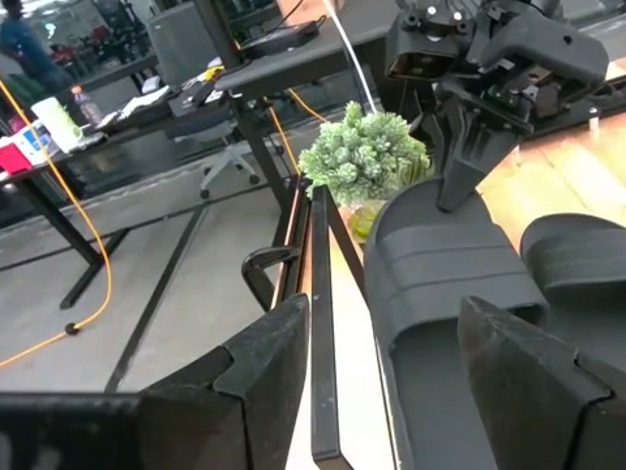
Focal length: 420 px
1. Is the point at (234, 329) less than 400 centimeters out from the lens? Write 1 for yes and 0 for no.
1
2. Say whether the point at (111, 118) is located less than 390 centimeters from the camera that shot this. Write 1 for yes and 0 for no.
1
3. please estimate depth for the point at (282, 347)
The distance between the lens and the point at (282, 347) is 7 centimeters.
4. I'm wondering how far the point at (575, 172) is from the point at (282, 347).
The estimated distance from the point at (575, 172) to the point at (282, 347) is 54 centimeters.
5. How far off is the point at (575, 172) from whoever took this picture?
From where the picture was taken, the point at (575, 172) is about 49 centimeters away.
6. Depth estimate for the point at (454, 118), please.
The z-distance from the camera to the point at (454, 118) is 30 centimeters.
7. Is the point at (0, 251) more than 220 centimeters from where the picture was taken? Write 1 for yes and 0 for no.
1
